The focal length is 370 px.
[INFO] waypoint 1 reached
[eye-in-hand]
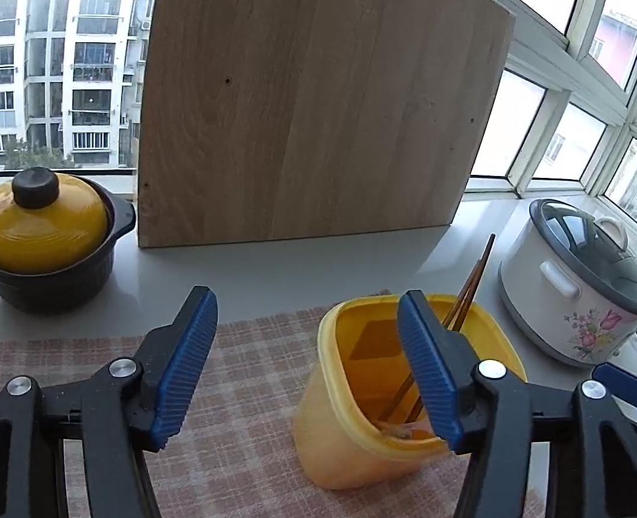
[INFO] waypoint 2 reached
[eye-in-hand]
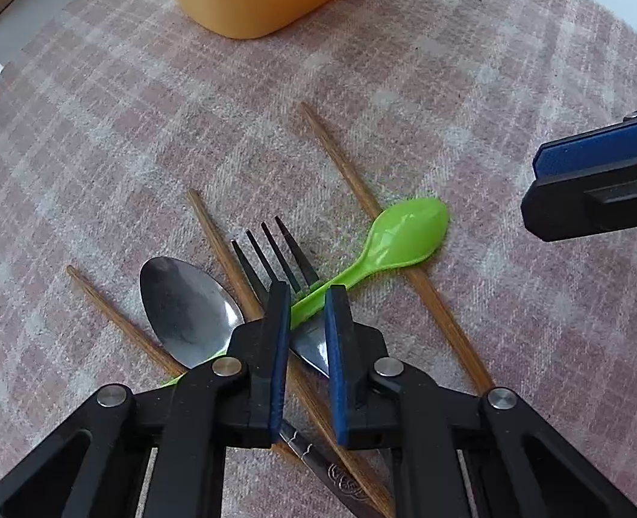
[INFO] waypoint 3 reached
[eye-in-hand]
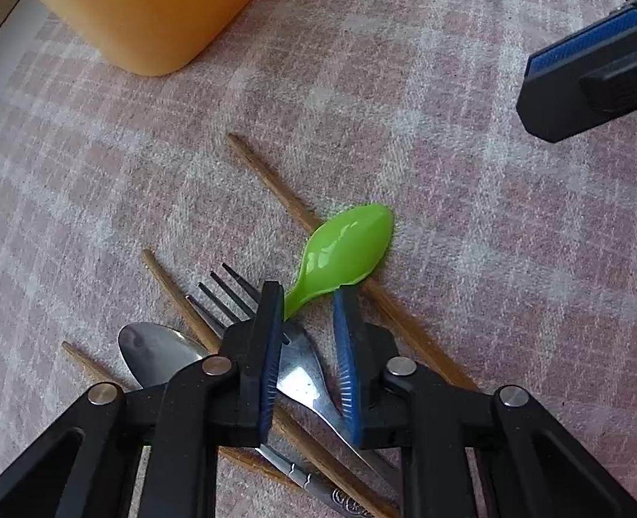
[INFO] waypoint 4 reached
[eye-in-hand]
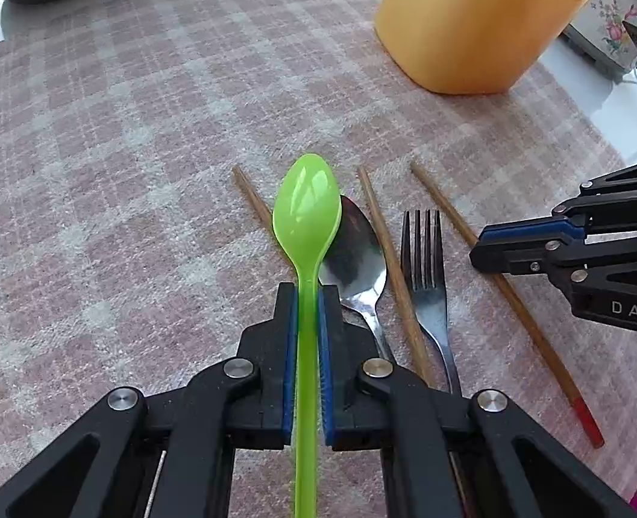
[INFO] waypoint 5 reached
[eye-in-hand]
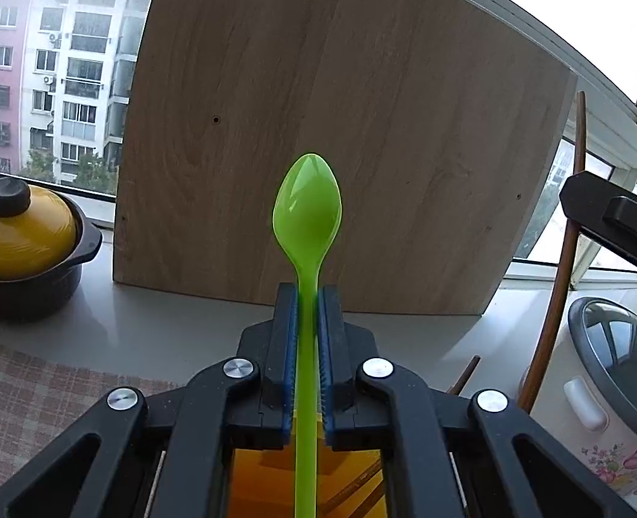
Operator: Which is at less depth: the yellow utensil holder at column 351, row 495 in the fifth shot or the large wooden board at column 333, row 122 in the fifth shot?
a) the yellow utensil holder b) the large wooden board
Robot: a
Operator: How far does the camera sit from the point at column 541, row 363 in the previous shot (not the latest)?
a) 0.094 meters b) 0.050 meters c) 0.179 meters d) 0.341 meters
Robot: c
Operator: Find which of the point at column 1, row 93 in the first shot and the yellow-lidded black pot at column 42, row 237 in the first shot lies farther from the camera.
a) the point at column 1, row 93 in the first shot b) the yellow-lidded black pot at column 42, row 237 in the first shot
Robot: a
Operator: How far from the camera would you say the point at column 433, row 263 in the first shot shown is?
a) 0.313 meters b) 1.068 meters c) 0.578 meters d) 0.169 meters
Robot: c
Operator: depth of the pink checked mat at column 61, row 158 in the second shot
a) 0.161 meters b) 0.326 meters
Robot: a
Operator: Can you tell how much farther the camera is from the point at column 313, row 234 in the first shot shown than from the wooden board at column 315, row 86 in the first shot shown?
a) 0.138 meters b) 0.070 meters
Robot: a
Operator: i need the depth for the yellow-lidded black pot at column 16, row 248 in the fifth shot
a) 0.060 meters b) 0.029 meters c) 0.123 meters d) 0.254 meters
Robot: d
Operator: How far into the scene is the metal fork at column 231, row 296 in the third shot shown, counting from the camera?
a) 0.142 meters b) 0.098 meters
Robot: a
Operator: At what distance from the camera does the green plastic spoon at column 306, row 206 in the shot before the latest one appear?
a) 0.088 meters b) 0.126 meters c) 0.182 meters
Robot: b
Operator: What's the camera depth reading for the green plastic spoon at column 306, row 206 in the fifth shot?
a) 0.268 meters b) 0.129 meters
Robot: b
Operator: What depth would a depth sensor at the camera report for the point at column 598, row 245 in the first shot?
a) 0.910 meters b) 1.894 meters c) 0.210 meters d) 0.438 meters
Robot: d
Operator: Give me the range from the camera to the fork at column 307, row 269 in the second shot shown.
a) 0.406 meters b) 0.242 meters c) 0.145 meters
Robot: c
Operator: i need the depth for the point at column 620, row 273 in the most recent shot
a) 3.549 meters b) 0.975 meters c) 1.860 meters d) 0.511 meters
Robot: b
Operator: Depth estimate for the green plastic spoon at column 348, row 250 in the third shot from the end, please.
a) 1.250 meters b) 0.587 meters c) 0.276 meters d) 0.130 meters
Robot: d
